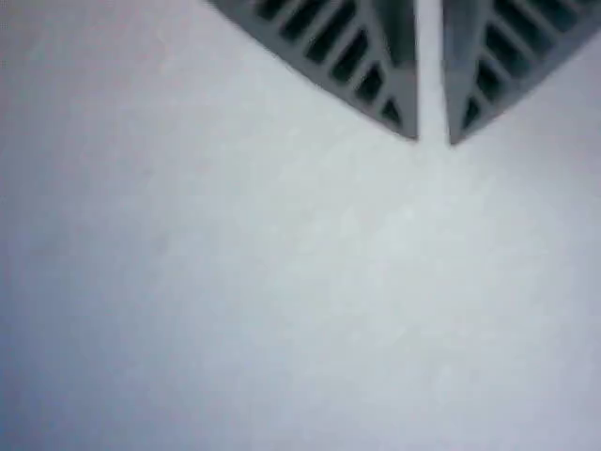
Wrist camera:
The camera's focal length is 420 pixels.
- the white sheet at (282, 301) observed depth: 0.176 meters
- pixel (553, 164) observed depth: 0.201 meters
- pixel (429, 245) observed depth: 0.185 meters
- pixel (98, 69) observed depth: 0.221 meters
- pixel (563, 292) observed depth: 0.175 meters
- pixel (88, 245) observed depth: 0.189 meters
